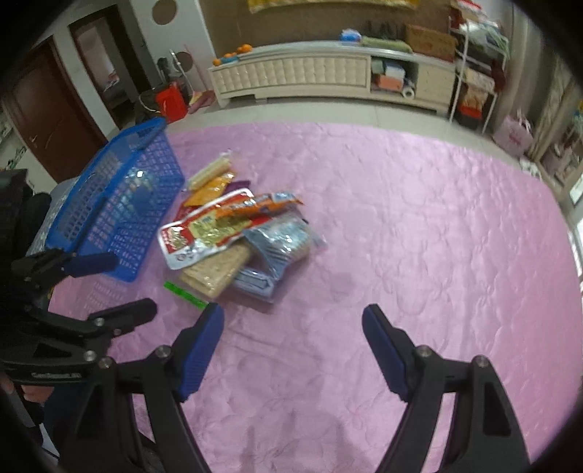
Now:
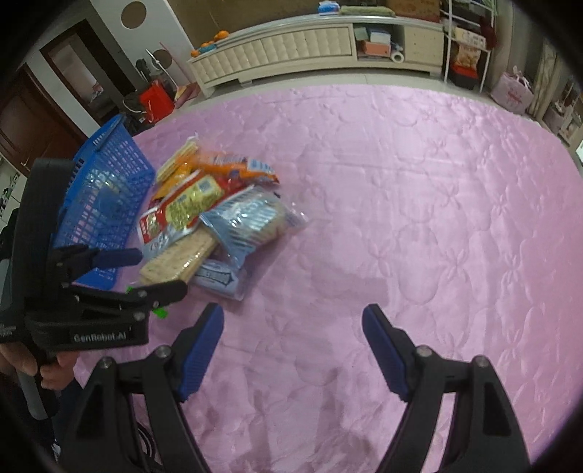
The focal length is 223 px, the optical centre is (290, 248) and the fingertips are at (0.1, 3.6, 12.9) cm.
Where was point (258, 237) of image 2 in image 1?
[294, 253]
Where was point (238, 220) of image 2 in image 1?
[279, 238]
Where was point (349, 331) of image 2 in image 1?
[358, 333]
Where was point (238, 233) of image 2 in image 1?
[277, 249]
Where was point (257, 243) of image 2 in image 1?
[293, 259]
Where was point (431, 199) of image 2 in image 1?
[426, 236]
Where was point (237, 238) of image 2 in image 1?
[275, 252]
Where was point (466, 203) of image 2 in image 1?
[453, 242]
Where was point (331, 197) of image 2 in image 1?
[349, 228]
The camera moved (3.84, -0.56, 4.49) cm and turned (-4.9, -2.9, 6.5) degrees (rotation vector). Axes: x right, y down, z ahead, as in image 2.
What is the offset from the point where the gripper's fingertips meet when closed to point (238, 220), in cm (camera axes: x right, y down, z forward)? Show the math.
Same point in image 1: (279, 238)
Lens distortion: small
With the camera's turn undone = (279, 238) rotated by (4.9, 2.9, -6.5) degrees = (288, 220)
Parallax in x = 288 - 238 = 50 px
Pixels from centre = 288 - 290 = -2 px
Depth = (focal length × move right - pixels from centre × move ahead) / parallax = (223 × 3.84 - (-2) × 4.49) / 50 = (856.32 - (-8.98)) / 50 = 865.3 / 50 = 17.3 cm
Right of the camera = (x - centre x) × depth / focal length = (238 - 290) × 17.3 / 223 = -4.0 cm
Down from the camera = (y - centre y) × depth / focal length = (220 - 248) × 17.3 / 223 = -2.2 cm
From the fingertips = (right, down, depth) - fingertips = (-4.0, -2.2, 17.3) - (0.1, 3.6, 12.9) = (-4.1, -5.8, 4.4) cm
Between the fingers? no
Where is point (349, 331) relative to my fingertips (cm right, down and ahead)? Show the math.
Same point in image 1: (358, 333)
Lens distortion: too large to triangulate
Depth by eye ≈ 15.0 cm
Right of the camera ≈ 4.3 cm
Down from the camera ≈ 6.1 cm
From the fingertips = (right, down, depth) - fingertips = (4.3, 6.1, 15.0) - (0.1, 3.6, 12.9) = (4.2, 2.5, 2.1) cm
Between the fingers? no
